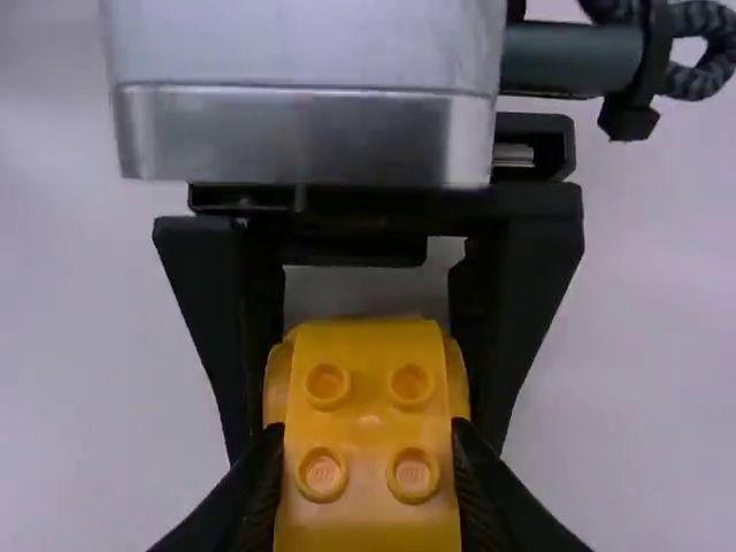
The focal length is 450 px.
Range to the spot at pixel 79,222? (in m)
approx. 0.191 metres
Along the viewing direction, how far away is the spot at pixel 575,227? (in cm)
approx. 10.0 centimetres
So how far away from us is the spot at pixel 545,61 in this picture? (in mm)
approx. 82 millimetres
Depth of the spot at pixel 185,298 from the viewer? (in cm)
approx. 10.5 centimetres
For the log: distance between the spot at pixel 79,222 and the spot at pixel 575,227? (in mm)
approx. 193 millimetres
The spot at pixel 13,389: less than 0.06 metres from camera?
no
